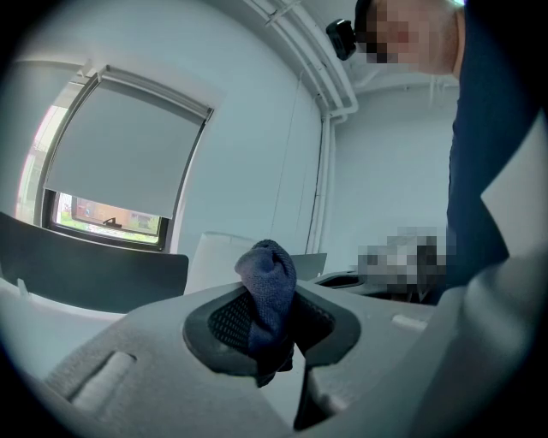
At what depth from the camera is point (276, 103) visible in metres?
0.76

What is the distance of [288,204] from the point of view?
36.45 inches

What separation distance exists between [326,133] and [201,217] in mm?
1530

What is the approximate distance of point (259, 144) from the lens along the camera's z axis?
690 millimetres

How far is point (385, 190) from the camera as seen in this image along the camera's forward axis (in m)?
1.02

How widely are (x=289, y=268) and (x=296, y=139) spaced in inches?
44.34

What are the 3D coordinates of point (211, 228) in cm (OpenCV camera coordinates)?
(-27.3, 4.9, 52.5)

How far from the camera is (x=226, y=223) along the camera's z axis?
582mm

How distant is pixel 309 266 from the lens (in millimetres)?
959

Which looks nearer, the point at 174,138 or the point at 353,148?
the point at 174,138

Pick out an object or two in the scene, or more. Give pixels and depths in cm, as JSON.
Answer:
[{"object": "limp cloth", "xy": [267, 287], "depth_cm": 7.8}]

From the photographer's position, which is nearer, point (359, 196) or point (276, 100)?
point (276, 100)

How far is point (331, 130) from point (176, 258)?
193.6cm

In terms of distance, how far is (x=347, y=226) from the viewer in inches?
46.84

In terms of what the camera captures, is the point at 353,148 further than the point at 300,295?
Yes

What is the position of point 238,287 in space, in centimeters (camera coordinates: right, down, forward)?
(-2.6, 5.2, 8.6)

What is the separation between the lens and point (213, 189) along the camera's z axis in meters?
0.52

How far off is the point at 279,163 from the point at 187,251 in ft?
2.41
